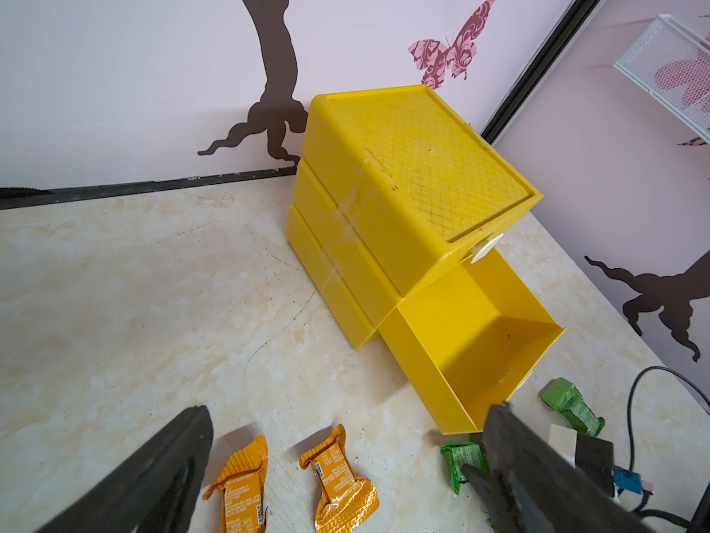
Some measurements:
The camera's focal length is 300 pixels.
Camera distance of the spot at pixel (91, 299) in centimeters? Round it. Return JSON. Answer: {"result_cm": 34}
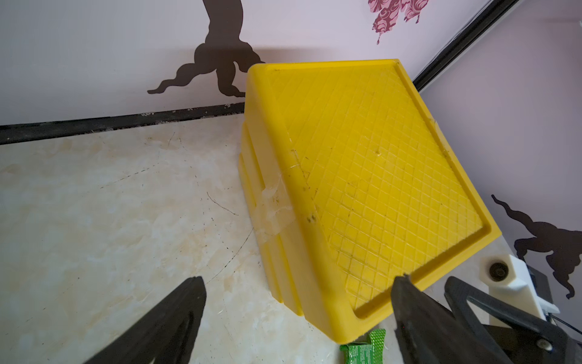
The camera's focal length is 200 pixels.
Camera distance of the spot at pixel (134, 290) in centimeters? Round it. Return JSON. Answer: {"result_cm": 27}
